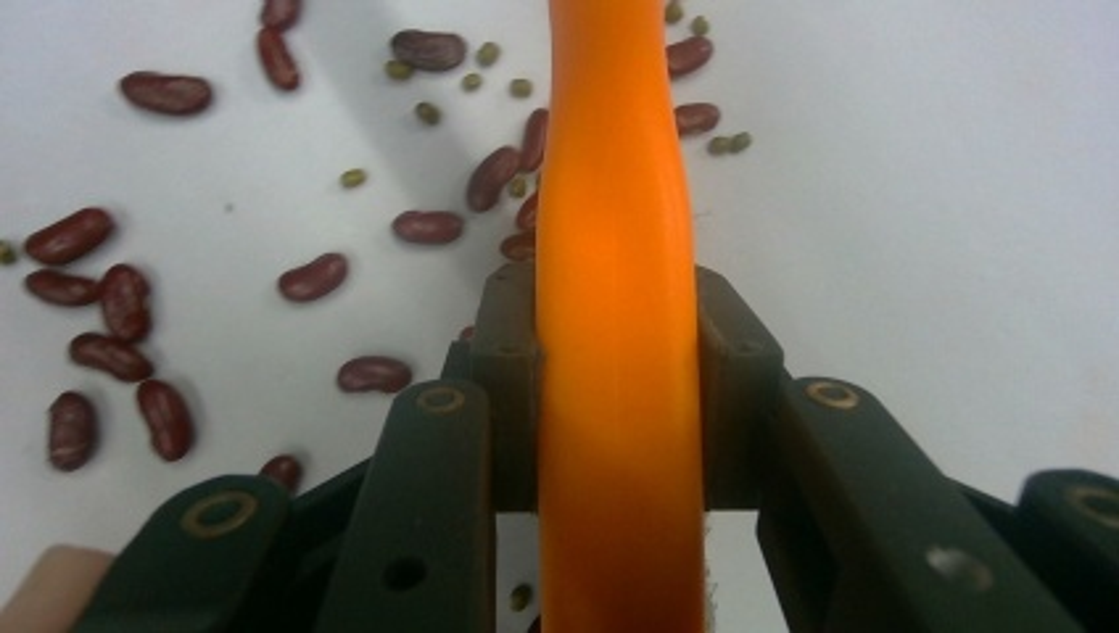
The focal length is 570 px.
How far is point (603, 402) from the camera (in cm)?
6.5
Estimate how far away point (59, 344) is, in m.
0.12
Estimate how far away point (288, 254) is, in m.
0.13
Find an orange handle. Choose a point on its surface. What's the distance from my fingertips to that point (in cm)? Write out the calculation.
Where the fingertips would meet: pixel (603, 360), depth ≈ 11.2 cm
Orange handle: pixel (616, 262), depth ≈ 6.7 cm
Forward = object depth − fingertip depth = 6.7 − 11.2 = -4.5 cm
Right of the fingertips ≈ -0.2 cm
Down from the fingertips ≈ -1.5 cm
Distance = √(forward² + right² + down²) = √((-4.5)² + (-0.2)² + (-1.5)²) = 4.7 cm
